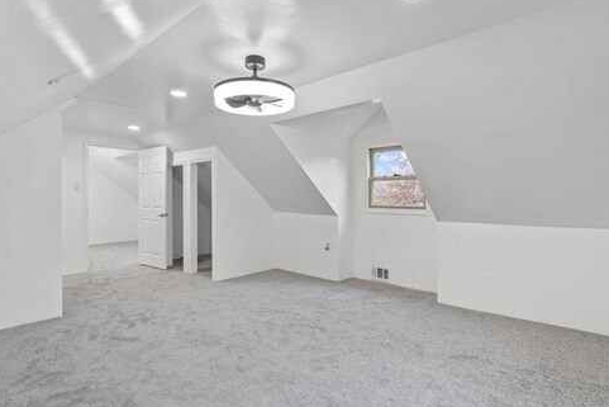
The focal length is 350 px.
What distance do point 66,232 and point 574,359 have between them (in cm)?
667

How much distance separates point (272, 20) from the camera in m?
2.25

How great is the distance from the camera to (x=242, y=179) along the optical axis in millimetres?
5566

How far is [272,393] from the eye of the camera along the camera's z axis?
216 centimetres

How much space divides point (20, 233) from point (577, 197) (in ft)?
16.9

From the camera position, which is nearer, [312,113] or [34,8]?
[34,8]

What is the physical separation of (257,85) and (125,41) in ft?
2.89

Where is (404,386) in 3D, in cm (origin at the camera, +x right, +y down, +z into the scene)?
(65, 118, 224)

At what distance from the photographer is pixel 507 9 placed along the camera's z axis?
2118 millimetres

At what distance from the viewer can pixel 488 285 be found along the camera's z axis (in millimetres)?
3681

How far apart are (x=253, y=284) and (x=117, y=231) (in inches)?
226

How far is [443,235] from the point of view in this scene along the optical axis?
4019 millimetres

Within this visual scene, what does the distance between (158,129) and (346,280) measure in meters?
3.74

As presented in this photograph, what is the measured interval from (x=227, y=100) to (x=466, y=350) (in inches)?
110

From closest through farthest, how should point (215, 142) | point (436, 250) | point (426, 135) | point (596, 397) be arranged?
1. point (596, 397)
2. point (426, 135)
3. point (436, 250)
4. point (215, 142)

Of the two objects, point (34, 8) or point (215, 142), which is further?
point (215, 142)

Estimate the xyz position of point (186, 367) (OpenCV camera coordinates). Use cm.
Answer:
(-84, 117, 250)

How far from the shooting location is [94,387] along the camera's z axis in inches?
87.9

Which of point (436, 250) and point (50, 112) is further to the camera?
point (436, 250)

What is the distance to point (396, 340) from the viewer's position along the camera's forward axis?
2.97 m

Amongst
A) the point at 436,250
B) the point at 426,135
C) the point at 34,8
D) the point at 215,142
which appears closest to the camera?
the point at 34,8

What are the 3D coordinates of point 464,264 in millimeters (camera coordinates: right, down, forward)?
(1780, 677, 3845)

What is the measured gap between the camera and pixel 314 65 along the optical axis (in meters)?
3.03
